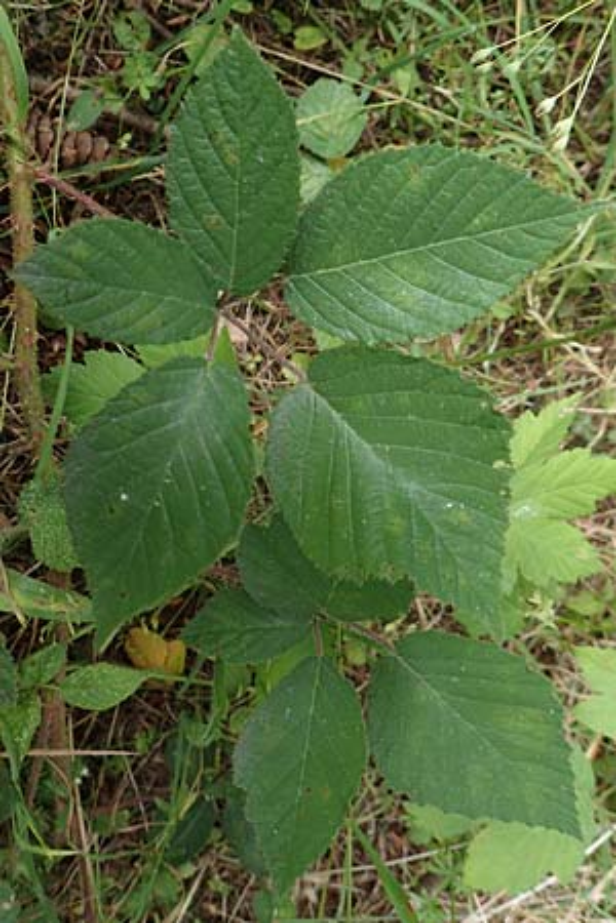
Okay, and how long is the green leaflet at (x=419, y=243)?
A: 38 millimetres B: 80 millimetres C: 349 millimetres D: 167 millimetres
B
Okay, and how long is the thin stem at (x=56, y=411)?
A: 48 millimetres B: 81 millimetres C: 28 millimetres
A
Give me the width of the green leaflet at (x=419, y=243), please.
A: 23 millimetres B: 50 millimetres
B
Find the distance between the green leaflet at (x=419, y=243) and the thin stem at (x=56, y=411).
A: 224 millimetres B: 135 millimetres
B
